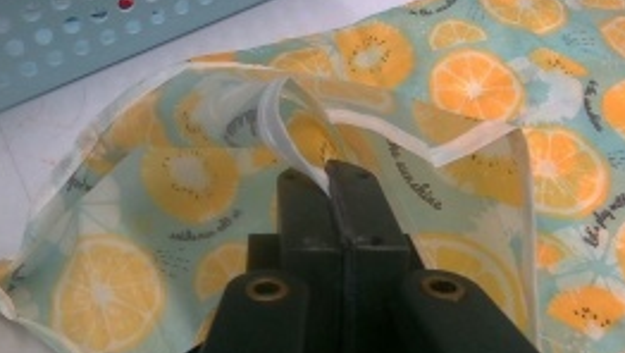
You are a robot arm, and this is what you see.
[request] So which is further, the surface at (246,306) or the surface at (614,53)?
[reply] the surface at (614,53)
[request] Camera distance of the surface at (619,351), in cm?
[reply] 20.8 cm
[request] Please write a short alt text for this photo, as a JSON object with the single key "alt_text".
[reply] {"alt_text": "A black gripper over fruit-patterned material with a pale, translucent strip at its fingertips"}
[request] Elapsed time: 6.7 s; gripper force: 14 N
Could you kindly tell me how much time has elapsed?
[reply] The elapsed time is 6.7 s.
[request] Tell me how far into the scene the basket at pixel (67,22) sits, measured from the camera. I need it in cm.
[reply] 25.0 cm
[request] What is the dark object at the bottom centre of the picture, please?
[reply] A black robotic gripper.
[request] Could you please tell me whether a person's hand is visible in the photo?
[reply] No, none is visible.
